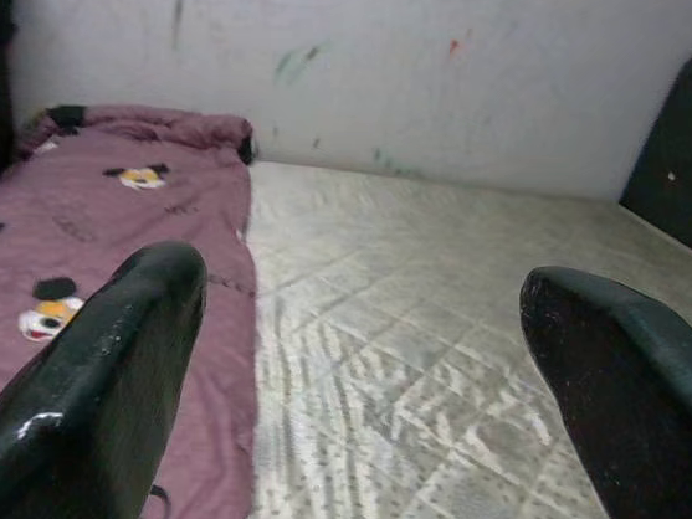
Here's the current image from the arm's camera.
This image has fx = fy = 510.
Input: distance from pixel (292,334) to pixel (227,180)? In cm, please. Return JSON.
Output: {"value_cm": 52.2}
Input: Can you tell me whether pixel (307,176) or pixel (292,334) is closer to the camera? Return JSON.
Output: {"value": "pixel (292,334)"}
Input: Pixel (355,402) and pixel (227,180): how much farther off is the second one? In cm, please. Return JSON.
Output: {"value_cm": 48.5}
Input: At what distance from the camera does pixel (372,355) appear? In cm, please. Return JSON.
Output: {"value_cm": 74.7}
Input: Give me the depth of pixel (420,262). In cm, please. Return JSON.
Output: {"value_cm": 103.4}
Input: Depth estimate for pixel (337,312), please. In cm, please. Return JSON.
Output: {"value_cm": 82.5}
Input: If you measured straight from pixel (355,402) to pixel (372,355) with a ruler, what would you get? In cm, please. Return JSON.
Output: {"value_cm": 10.3}
